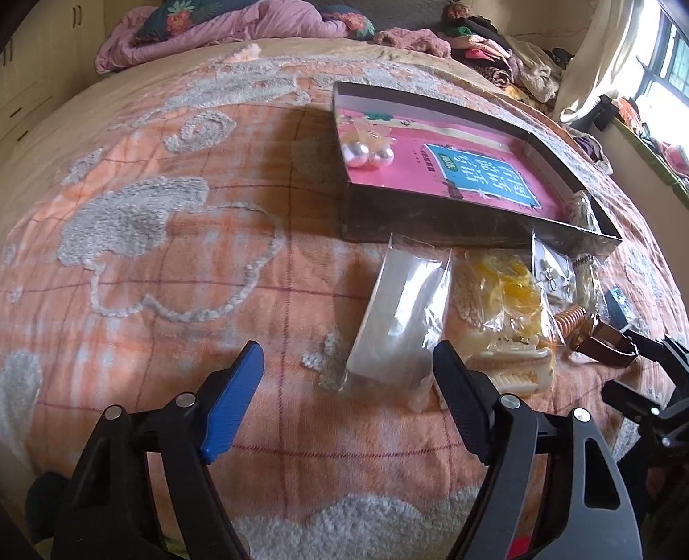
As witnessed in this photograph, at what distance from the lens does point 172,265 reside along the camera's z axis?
13.6 centimetres

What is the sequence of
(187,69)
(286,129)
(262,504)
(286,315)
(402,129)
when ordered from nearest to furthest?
(262,504)
(286,315)
(286,129)
(402,129)
(187,69)

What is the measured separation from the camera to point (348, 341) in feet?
0.427

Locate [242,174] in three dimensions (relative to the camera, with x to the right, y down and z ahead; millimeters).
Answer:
(-77, -80, 188)

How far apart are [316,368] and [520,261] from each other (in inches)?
5.59

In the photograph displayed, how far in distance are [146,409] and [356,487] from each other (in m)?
0.104

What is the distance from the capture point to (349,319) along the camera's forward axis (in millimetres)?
136

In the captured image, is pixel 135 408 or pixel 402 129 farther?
pixel 402 129

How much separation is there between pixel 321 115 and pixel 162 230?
0.215 metres

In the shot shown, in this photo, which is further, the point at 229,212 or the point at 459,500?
the point at 229,212

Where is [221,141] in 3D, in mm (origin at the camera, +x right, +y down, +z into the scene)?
(-118, -132, 221)

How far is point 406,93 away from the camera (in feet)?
0.899

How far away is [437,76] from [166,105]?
67.4 centimetres

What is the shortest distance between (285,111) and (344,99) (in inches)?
2.84

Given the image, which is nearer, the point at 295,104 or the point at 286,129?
the point at 286,129

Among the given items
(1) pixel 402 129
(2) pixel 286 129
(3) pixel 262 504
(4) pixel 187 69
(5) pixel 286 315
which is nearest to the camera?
(3) pixel 262 504

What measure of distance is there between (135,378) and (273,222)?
0.120 m

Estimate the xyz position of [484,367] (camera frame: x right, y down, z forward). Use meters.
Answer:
(0.065, 0.040, 0.111)

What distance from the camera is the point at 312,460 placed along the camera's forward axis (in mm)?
99

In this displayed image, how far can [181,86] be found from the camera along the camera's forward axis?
1.142 ft

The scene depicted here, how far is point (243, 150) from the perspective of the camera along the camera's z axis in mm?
211

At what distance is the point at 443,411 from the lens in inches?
4.56

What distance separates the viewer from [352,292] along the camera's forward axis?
144 mm
